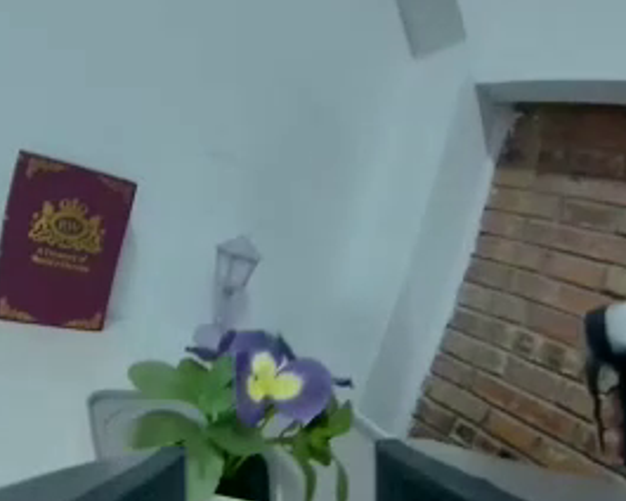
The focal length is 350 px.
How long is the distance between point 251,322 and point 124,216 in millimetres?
331

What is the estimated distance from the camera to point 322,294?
0.769 meters

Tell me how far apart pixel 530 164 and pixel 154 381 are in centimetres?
86.2

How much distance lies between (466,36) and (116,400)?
88.3 centimetres

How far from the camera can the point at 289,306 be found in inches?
28.45

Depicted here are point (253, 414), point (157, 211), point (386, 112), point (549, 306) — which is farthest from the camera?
point (386, 112)

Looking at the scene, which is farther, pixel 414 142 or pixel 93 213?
pixel 414 142

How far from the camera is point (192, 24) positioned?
0.491 m

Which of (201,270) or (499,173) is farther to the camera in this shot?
(499,173)

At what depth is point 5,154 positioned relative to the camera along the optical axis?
36.8cm

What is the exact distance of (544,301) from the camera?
67.0 cm

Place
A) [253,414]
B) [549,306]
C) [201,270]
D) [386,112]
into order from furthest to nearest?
[386,112]
[549,306]
[201,270]
[253,414]

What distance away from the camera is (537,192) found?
2.389 feet

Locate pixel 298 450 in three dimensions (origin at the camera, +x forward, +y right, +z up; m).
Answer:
(0.163, -0.006, -0.100)

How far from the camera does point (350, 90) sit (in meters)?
0.709

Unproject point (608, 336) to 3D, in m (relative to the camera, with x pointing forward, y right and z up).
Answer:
(0.142, 0.140, -0.038)

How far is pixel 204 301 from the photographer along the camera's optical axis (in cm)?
60.6

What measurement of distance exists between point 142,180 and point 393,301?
51.1 cm

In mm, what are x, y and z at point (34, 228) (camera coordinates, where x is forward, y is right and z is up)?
(368, -344, 33)

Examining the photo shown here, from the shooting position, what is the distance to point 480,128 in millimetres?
768

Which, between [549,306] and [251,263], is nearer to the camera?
[251,263]

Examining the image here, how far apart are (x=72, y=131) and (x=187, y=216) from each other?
0.717ft

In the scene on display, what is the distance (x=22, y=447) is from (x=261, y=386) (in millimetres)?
583
